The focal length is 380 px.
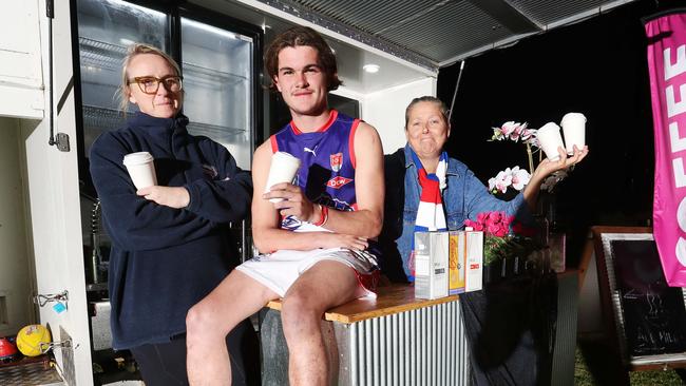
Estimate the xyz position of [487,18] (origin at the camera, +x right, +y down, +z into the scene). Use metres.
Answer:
(1.32, -1.60, 3.52)

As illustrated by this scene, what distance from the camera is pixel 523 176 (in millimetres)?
1972

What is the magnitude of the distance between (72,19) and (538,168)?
8.46 ft

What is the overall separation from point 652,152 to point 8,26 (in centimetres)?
436

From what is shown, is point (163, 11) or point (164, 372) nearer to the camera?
point (164, 372)

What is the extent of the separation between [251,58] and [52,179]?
5.72 feet

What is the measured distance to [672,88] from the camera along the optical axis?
2162 millimetres

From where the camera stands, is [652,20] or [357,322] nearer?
[357,322]

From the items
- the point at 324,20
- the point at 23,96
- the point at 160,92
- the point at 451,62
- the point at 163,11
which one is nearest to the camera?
the point at 160,92

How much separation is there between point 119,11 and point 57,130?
4.09 feet

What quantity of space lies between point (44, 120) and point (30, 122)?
0.44m

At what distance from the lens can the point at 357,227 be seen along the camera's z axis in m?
1.18

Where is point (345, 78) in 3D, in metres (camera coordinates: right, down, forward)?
(0.03, -1.40, 4.69)

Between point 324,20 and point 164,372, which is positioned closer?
point 164,372

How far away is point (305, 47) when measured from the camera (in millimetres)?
1285

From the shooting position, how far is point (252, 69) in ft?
10.7

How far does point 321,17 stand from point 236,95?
3.44 feet

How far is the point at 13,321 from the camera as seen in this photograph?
2.91 metres

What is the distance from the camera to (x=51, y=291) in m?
2.49

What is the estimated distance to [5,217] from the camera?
2936mm

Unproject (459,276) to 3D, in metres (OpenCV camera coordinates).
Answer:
(0.41, 0.30, 1.36)

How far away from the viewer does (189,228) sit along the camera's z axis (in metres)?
1.17

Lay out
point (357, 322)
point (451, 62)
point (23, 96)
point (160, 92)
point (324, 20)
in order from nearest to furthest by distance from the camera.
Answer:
point (357, 322), point (160, 92), point (23, 96), point (324, 20), point (451, 62)
